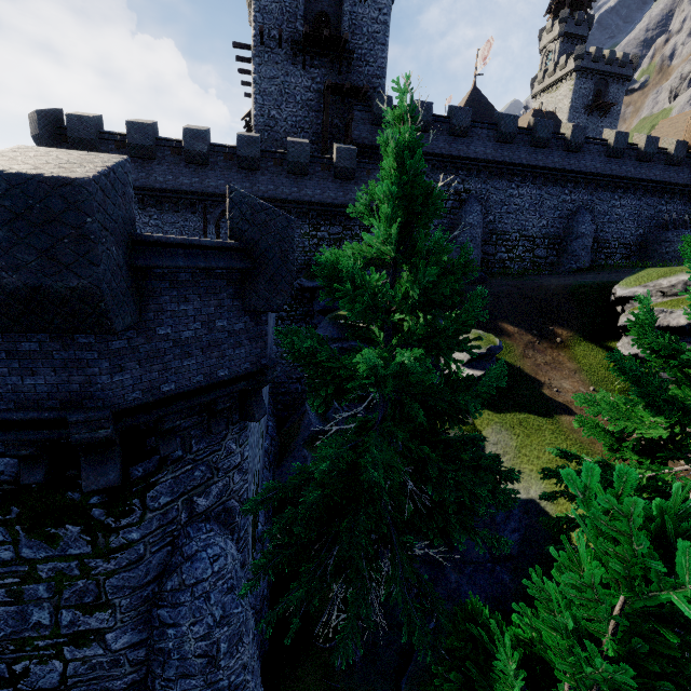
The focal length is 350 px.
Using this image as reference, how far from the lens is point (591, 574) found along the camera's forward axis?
2.13 m

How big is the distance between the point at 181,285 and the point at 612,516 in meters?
5.94

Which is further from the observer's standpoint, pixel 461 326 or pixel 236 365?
pixel 236 365

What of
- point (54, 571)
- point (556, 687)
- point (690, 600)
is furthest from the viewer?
point (54, 571)

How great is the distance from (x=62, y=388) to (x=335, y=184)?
21310 millimetres

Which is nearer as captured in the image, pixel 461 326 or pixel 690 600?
pixel 690 600

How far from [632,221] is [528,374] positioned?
2623 centimetres

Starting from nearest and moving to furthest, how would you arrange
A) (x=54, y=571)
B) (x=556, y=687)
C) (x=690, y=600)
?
(x=690, y=600)
(x=556, y=687)
(x=54, y=571)

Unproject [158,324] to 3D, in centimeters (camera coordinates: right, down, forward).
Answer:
(-296, -33, 546)

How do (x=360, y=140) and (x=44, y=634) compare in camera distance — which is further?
(x=360, y=140)

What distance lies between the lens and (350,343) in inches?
587

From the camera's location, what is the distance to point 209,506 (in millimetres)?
7625

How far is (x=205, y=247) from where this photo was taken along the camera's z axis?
579cm

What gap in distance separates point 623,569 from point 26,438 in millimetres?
6886

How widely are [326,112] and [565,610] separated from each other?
2903 cm

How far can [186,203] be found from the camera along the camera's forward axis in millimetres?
21875

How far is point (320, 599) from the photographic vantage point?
11711mm

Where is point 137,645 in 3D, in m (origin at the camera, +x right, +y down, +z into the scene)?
(-4.12, 5.93, 6.84)

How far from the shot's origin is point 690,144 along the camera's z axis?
94.1 ft

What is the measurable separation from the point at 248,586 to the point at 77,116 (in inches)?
980

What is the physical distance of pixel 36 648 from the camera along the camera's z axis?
630 cm

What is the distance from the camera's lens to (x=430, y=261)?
620 centimetres

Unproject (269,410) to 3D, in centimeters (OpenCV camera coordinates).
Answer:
(-512, 439, 2322)
